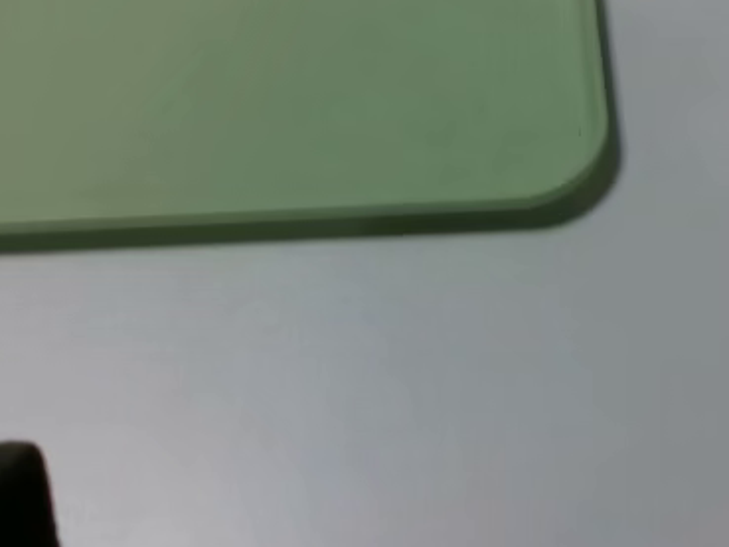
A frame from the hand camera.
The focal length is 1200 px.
Q1. The spot at (297,153) vs the spot at (198,512), which is nearer the lens?
A1. The spot at (198,512)

Q2. Would you say the spot at (435,449) or the spot at (178,204) is farther from the camera?
A2. The spot at (178,204)

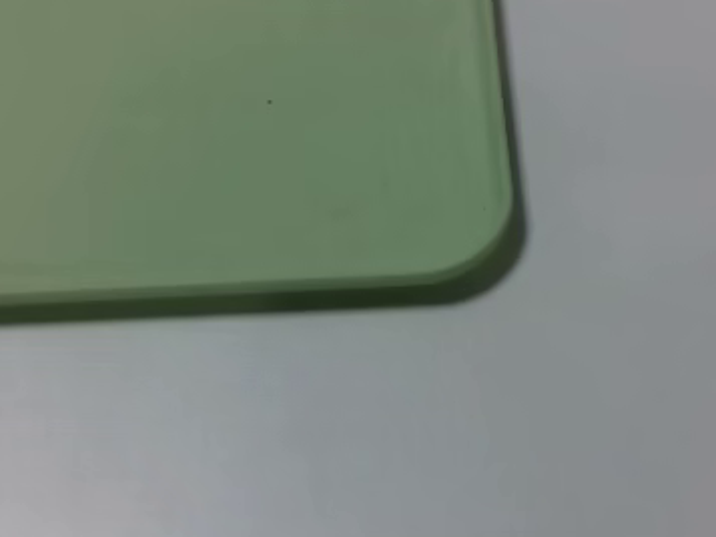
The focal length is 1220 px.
Q3. Would you say the spot at (404,517) or the spot at (99,7) is farther from the camera?
A3. The spot at (99,7)

